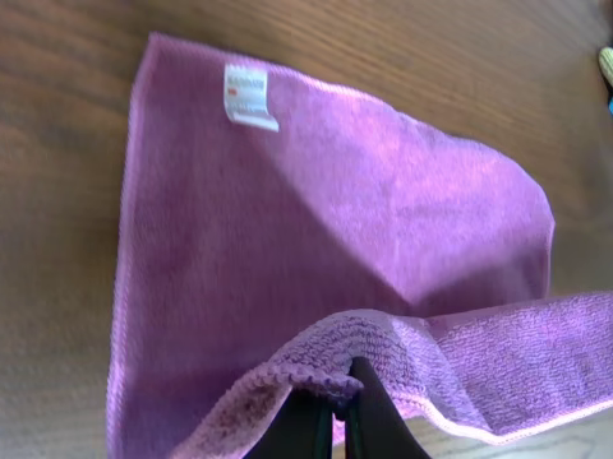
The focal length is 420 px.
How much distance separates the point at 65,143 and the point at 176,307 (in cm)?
7.5

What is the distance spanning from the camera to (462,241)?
268mm

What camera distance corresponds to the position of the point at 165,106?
0.586 feet

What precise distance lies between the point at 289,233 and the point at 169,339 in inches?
2.80

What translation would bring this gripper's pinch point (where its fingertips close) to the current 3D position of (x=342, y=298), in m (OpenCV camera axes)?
(0.013, 0.002, 0.120)

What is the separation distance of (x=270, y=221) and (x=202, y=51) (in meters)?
0.082

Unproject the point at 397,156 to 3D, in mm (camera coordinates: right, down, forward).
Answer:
(55, -44, 244)

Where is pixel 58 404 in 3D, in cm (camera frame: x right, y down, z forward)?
(-8.7, 6.2, 15.2)

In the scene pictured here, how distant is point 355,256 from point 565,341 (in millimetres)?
123

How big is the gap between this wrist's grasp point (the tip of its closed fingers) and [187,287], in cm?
9.7

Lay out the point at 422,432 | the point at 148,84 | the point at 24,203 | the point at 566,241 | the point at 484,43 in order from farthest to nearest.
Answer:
the point at 566,241 → the point at 484,43 → the point at 422,432 → the point at 148,84 → the point at 24,203

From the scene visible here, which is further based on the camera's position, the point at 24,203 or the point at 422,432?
the point at 422,432

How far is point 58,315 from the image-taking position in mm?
155

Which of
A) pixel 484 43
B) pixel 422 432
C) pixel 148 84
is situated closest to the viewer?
pixel 148 84

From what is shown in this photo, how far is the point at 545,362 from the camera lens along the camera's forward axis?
0.679 ft

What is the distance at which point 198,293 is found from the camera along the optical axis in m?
0.177

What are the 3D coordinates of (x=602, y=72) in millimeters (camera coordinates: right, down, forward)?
(321, -172, 425)

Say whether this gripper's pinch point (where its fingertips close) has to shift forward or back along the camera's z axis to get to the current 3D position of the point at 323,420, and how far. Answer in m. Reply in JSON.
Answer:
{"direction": "back", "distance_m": 0.028}

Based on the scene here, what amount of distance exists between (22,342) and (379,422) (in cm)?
13.9

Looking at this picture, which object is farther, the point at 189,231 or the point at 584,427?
the point at 584,427

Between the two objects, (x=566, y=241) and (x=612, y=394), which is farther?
(x=566, y=241)

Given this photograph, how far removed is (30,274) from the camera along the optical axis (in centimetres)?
15.2

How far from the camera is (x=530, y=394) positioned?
7.78 inches

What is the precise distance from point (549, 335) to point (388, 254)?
97mm

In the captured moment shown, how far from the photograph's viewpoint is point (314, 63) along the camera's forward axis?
0.226 metres

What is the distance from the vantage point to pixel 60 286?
15.6 cm

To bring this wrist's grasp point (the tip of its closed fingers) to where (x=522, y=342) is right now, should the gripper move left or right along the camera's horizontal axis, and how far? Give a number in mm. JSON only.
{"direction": "right", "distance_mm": 109}
